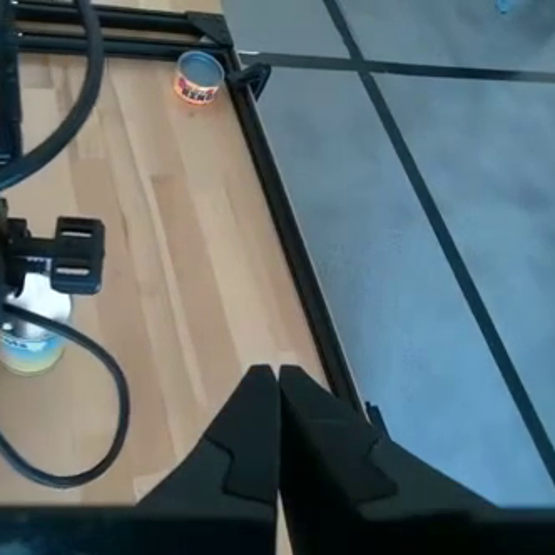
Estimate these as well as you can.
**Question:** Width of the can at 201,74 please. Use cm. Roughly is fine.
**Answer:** About 6 cm, judging by the image.

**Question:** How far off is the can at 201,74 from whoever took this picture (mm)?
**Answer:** 723 mm.

